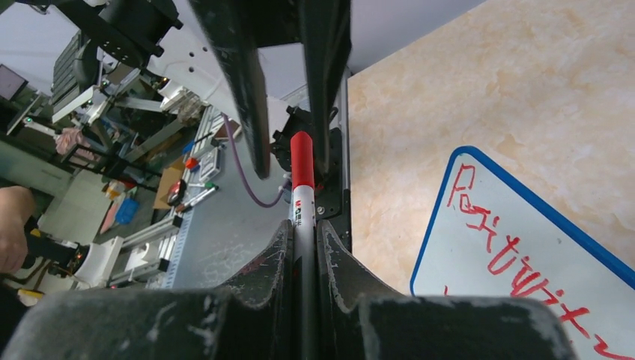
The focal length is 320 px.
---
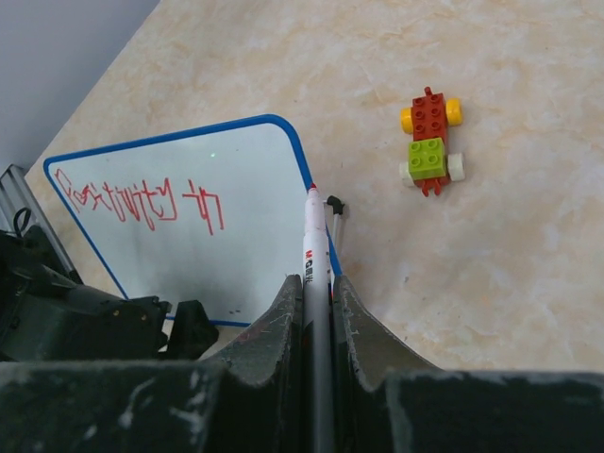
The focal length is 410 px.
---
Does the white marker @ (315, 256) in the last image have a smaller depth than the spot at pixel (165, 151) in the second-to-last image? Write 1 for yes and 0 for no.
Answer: 1
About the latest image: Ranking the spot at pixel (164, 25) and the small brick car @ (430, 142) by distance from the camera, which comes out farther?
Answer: The spot at pixel (164, 25).
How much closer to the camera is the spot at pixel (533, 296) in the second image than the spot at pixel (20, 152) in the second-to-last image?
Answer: 351.7 centimeters.
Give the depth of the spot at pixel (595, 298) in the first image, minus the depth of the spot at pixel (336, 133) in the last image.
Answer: -32.3 centimeters.
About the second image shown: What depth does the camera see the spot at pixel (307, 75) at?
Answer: 55.2 centimeters.
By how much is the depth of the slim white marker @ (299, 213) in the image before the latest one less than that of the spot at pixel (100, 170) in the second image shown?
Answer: 24.9 centimeters.
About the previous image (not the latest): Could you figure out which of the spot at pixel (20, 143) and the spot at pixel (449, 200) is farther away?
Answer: The spot at pixel (20, 143).
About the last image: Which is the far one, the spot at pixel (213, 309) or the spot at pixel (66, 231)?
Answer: The spot at pixel (66, 231).
